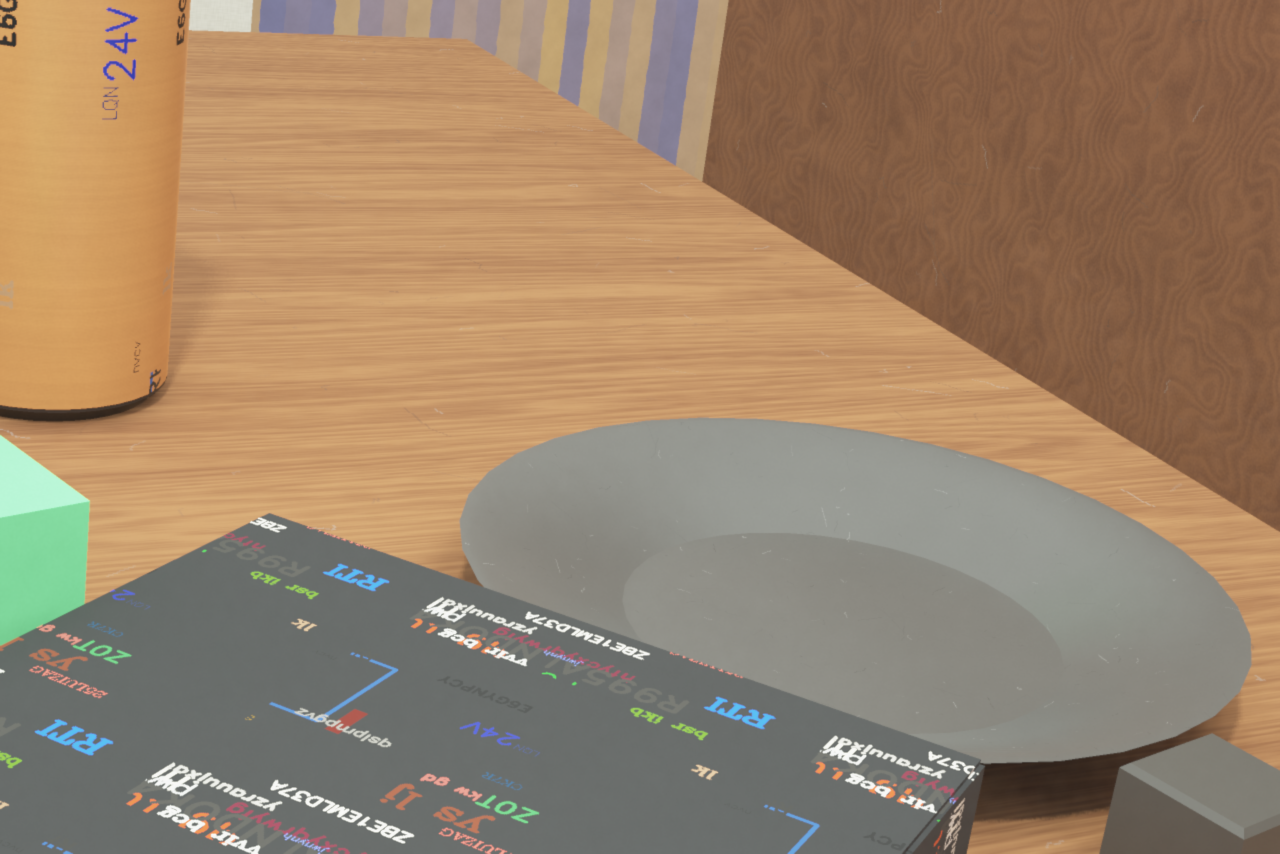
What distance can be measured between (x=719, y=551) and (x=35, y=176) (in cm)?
19.6

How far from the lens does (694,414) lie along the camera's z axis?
26.48 inches

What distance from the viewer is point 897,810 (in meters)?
0.400

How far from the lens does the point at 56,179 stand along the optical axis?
0.575 m

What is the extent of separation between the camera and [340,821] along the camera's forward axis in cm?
37.2

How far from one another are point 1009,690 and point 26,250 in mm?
269

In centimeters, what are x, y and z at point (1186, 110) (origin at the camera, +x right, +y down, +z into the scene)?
(21.4, -12.4, 89.6)

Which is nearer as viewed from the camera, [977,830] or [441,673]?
[441,673]

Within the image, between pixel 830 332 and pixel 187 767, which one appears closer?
pixel 187 767

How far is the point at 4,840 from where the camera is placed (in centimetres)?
35.4

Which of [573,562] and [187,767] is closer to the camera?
[187,767]

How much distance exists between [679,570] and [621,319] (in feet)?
0.670

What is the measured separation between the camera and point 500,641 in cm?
44.1

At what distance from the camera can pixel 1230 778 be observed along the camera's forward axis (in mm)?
449

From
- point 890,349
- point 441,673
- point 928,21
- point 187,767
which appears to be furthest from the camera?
point 928,21

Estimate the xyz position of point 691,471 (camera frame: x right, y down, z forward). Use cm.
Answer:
(1.3, 1.2, 59.4)

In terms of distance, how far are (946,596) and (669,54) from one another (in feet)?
9.872

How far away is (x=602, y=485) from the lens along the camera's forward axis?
57.6 centimetres

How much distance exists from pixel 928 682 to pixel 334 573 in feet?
0.466

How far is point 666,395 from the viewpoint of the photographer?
0.685m

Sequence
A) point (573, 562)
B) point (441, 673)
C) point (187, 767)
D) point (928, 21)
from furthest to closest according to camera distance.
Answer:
point (928, 21)
point (573, 562)
point (441, 673)
point (187, 767)

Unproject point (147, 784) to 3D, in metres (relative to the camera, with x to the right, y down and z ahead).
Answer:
(-0.081, 0.059, 0.375)

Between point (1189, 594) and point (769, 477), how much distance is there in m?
0.114
